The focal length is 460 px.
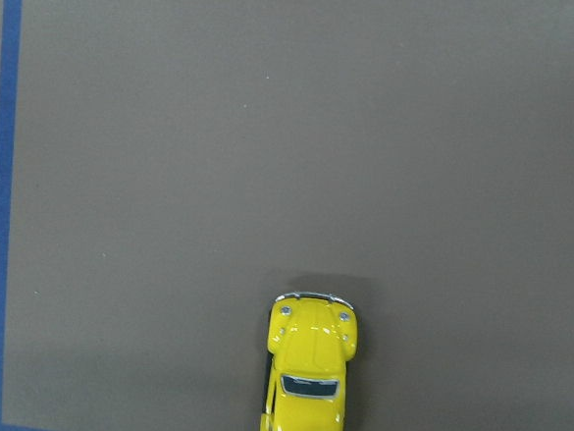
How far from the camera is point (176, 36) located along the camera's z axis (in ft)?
0.753

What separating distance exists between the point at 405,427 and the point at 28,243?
0.233 metres

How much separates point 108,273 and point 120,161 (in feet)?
0.201

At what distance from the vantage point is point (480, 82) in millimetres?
233

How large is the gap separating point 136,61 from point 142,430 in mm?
203

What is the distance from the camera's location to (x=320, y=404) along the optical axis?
0.215 metres

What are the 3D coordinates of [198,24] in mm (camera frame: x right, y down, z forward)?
(-45, -97, 229)

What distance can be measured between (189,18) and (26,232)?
0.471 ft

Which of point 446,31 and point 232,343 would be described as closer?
point 446,31

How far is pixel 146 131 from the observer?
0.236m

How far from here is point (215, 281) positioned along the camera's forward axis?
24.7cm

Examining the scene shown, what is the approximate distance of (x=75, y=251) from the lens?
244 mm

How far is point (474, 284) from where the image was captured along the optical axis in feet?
0.812

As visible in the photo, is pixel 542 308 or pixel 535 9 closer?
pixel 535 9

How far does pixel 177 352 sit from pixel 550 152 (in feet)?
0.742

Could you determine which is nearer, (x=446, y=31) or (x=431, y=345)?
(x=446, y=31)

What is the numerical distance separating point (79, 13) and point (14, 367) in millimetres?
197

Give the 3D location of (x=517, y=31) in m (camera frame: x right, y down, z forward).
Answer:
(0.116, -0.092, 0.230)

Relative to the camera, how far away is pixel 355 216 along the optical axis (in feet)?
0.795

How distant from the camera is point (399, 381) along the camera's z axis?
25.5cm

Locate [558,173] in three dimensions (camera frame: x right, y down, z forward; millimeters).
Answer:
(141, -22, 240)
